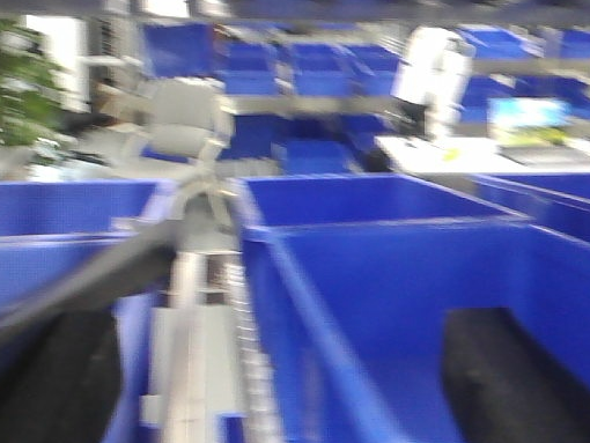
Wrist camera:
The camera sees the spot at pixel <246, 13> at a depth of 98 cm.
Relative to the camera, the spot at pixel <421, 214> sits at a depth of 103 cm.
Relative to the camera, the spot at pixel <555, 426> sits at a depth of 9 cm.
